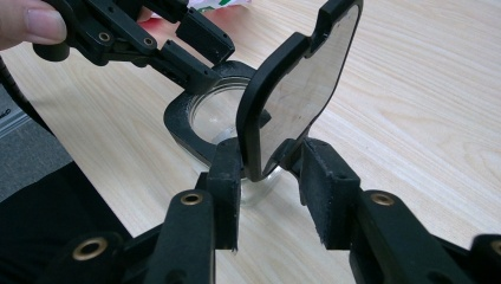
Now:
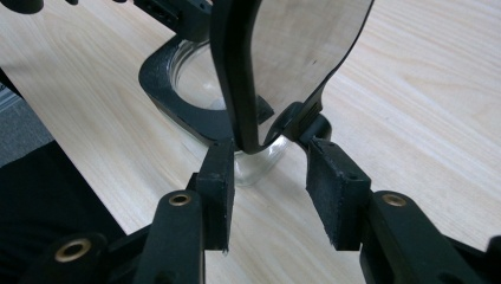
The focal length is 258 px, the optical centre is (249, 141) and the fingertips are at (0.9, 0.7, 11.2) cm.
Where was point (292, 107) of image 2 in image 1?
[287, 142]
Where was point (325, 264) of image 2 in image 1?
[316, 274]
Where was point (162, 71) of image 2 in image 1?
[182, 114]
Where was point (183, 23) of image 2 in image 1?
[190, 83]
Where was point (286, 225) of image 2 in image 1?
[282, 241]
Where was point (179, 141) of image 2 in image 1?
[189, 167]
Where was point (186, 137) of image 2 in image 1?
[196, 164]
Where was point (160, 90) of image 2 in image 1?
[181, 130]
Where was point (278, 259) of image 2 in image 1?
[275, 271]
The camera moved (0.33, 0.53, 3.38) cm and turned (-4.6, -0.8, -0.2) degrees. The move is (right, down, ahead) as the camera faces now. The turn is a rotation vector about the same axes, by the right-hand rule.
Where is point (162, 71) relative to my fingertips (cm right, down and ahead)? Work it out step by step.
Same point in image 1: (182, 114)
Lens distortion: small
Corrected for the turn = (182, 114) rotated by (4.6, 0.8, 0.2) degrees = (185, 93)
Shift in x = 185 − 162 = 23 px
Pixels from centre = 185 − 249 = -64 px
Depth = (focal length × move right − pixels from centre × move ahead) ÷ shift = (258 × 0.33 − (-64) × 3.38) ÷ 23 = (85.14 − (-216.32)) ÷ 23 = 301.46 ÷ 23 = 13.1 cm
Right of the camera = (x − centre x) × depth ÷ focal length = (162 − 249) × 13.1 ÷ 258 = -4.4 cm
Down from the camera = (y − centre y) × depth ÷ focal length = (71 − 141) × 13.1 ÷ 258 = -3.6 cm
Offset = (right, down, depth) − fingertips = (-4.4, -3.6, 13.1) − (0.9, 0.7, 11.2) = (-5.3, -4.3, 1.9) cm
Between the fingers? no
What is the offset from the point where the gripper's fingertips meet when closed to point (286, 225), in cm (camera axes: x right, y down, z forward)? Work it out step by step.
Same point in image 1: (282, 241)
Lens distortion: small
Corrected for the turn = (282, 241) rotated by (4.6, 0.8, 0.2) degrees = (284, 218)
Shift in y = 218 − 225 = -7 px, too small to triangulate
Depth ≈ 17.5 cm
Right of the camera = (x − centre x) × depth ÷ focal length = (286 − 249) × 17.5 ÷ 258 = 2.5 cm
Down from the camera = (y − centre y) × depth ÷ focal length = (225 − 141) × 17.5 ÷ 258 = 5.7 cm
Offset = (right, down, depth) − fingertips = (2.5, 5.7, 17.5) − (0.9, 0.7, 11.2) = (1.6, 5.0, 6.3) cm
Between the fingers? no
